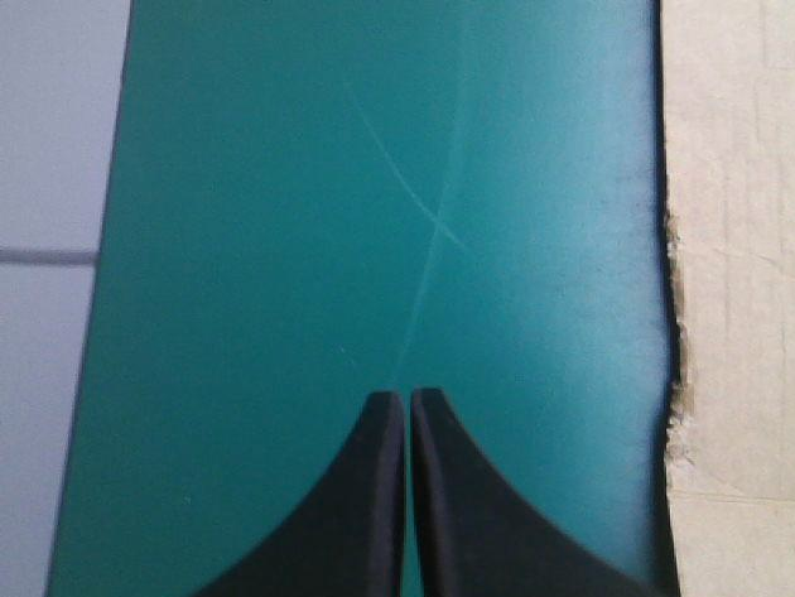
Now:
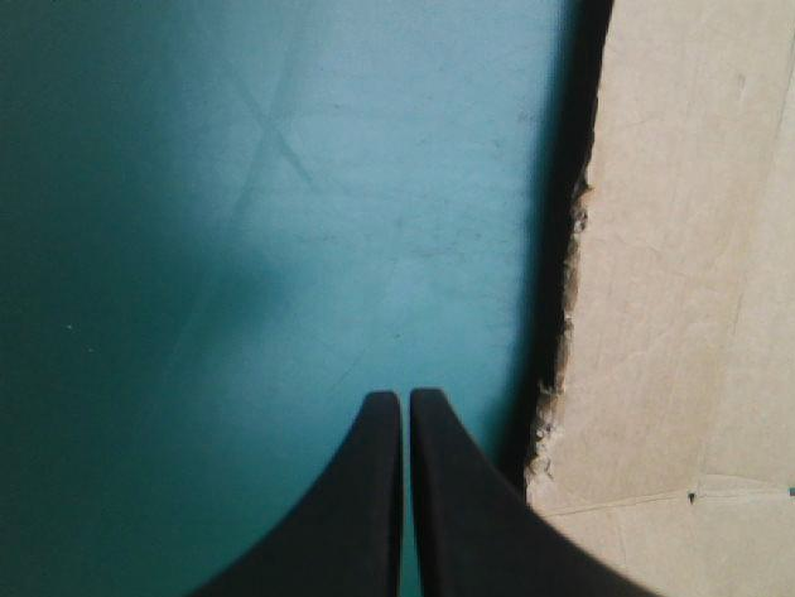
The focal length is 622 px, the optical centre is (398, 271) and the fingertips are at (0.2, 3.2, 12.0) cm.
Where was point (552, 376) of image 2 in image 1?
[678, 374]
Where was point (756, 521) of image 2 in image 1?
out of view
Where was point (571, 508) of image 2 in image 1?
[720, 495]
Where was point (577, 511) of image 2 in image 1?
[729, 500]
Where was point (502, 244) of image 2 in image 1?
[622, 274]
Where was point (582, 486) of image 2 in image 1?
[731, 475]
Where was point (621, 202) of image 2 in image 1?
[715, 223]
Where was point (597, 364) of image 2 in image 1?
[722, 361]
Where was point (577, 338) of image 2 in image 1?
[693, 339]
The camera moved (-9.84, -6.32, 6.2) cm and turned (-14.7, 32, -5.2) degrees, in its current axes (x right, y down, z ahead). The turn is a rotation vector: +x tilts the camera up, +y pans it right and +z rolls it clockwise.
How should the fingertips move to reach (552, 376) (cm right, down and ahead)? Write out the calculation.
Match in image 1: (678, 374)
Lens distortion: small
Without the rotation = (678, 374) rotated by (14.7, -32, 5.2) degrees = (309, 215)
Shift in x = 309 - 552 = -243 px
Pixels from centre = 309 - 398 = -89 px
Depth = (focal length * move right - pixels from centre * move ahead) / shift = (622 * (-9.84) - (-89) * 6.2) / (-243) = (-6120.48 - (-551.8)) / (-243) = -5568.68 / (-243) = 22.9 cm
Right of the camera = (x - centre x) * depth / focal length = (552 - 398) * 22.9 / 622 = 5.7 cm
Down from the camera = (y - centre y) * depth / focal length = (376 - 271) * 22.9 / 622 = 3.9 cm
From the fingertips = (right, down, depth) - fingertips = (5.7, 3.9, 22.9) - (0.2, 3.2, 12.0) = (5.5, 0.7, 10.9) cm
Between the fingers? no
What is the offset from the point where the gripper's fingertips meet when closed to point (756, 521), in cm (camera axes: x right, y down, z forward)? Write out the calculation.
Match in image 1: out of view, so can't triangulate
Estimated depth: about 28.4 cm
Right of the camera: about 16.1 cm
Down from the camera: about 11.3 cm
From the fingertips = (right, down, depth) - fingertips = (16.1, 11.3, 28.4) - (0.2, 3.2, 12.0) = (15.9, 8.1, 16.4) cm
Between the fingers? no
